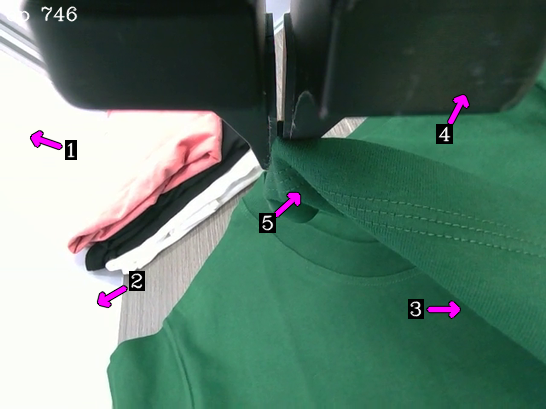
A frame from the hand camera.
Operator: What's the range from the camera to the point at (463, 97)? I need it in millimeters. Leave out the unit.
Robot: 34
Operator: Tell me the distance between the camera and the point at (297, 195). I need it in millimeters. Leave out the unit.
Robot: 134
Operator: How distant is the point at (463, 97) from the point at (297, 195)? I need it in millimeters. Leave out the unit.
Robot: 102
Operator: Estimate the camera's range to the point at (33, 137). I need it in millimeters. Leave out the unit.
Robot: 407
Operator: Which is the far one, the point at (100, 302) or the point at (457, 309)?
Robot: point at (100, 302)
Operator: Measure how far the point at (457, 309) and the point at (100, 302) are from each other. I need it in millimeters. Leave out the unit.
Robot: 363
